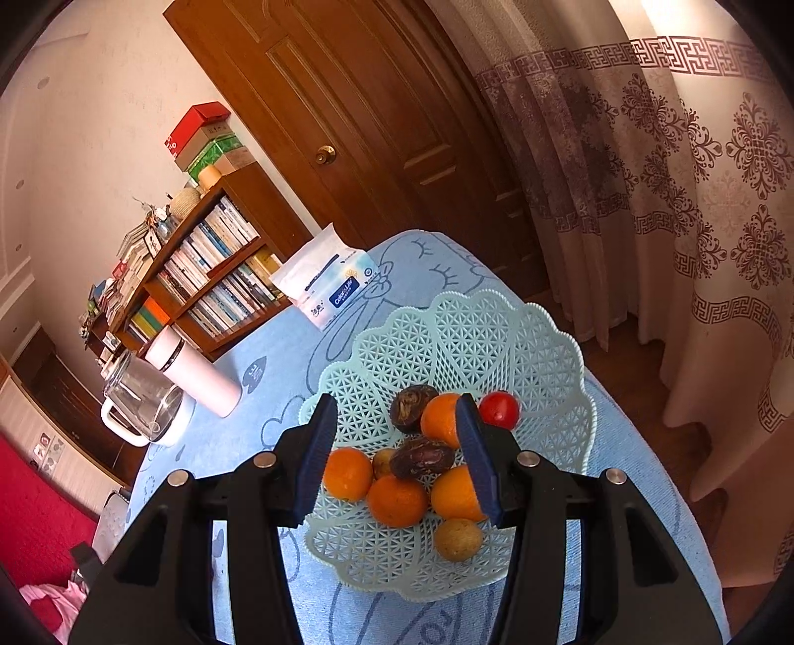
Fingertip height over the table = 10.0 centimetres
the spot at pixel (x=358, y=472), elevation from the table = 3.7 centimetres
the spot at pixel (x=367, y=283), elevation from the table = 0.0 centimetres
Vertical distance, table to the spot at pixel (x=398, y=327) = 4.5 centimetres
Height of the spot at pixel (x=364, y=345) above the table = 4.7 centimetres
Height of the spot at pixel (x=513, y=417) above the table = 1.8 centimetres
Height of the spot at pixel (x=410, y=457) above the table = 5.2 centimetres
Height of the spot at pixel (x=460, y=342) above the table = 2.4 centimetres
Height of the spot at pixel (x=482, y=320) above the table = 3.8 centimetres
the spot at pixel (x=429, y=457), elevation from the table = 5.0 centimetres
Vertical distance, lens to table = 19.9 centimetres
